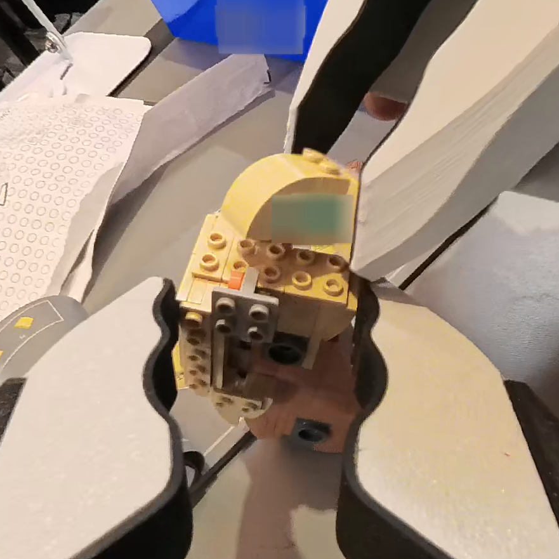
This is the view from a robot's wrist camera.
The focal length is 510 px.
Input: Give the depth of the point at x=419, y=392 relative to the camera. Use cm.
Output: 8.8 cm
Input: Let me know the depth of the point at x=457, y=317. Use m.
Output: 0.213 m
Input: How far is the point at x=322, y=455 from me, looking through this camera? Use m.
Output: 0.197 m
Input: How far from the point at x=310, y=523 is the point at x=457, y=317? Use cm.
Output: 10.1 cm
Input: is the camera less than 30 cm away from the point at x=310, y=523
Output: Yes
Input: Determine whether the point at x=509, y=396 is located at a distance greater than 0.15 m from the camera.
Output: No
